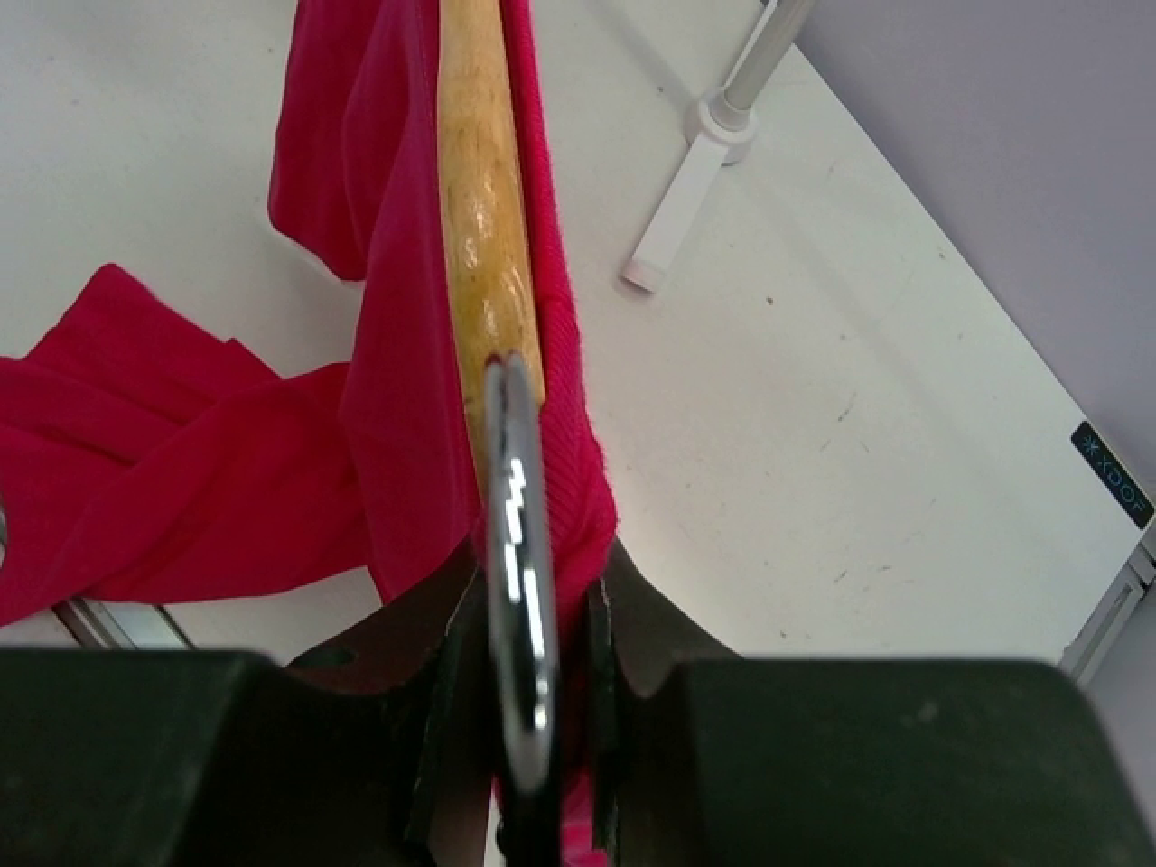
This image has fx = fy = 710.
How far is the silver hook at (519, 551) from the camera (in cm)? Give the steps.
Real size ≈ 5.7 cm
Opposite edges: (511, 354), (530, 795)
Size in pixels = √((530 − 511)² + (795 − 354)²) = 441 px
Distance from the camera = focal length × real size ÷ size in pixels = 710 × 5.7 ÷ 441 = 9.2 cm
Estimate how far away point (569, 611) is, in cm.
10.3
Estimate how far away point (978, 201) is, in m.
0.638
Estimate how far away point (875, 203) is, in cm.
65.1
